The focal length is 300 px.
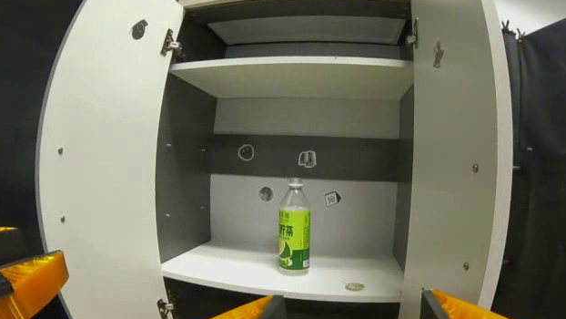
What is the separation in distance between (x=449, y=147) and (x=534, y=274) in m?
1.03

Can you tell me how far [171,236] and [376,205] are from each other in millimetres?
496

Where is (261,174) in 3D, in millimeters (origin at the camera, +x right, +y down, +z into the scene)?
(-57, 44, 759)

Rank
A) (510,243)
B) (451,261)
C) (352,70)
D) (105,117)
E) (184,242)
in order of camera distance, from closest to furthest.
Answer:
(451,261) < (105,117) < (352,70) < (184,242) < (510,243)

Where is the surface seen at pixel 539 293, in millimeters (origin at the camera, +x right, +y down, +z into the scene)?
(931, 589, 668)

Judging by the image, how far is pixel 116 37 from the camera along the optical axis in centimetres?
36.7

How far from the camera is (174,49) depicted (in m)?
0.53

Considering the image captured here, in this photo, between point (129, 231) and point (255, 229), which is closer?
point (129, 231)

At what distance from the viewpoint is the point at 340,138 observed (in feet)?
2.35

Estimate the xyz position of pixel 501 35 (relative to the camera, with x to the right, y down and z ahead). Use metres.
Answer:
(0.172, -0.122, 0.170)

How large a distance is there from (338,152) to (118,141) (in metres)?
0.50

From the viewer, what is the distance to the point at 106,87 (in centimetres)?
37.3

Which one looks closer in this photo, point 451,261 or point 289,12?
point 451,261

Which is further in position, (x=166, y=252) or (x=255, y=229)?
(x=255, y=229)

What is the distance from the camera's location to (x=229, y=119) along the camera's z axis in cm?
78.4

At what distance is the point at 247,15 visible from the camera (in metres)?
0.58

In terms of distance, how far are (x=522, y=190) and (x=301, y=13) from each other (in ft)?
3.59

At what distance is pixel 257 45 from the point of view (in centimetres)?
77.9

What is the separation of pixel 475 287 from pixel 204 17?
2.360 feet

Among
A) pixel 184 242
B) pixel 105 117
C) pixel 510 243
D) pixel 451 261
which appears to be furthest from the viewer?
pixel 510 243

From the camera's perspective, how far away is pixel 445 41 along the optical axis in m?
0.28

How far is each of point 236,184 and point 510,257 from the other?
112.7 centimetres

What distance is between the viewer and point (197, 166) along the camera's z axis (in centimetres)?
71.8
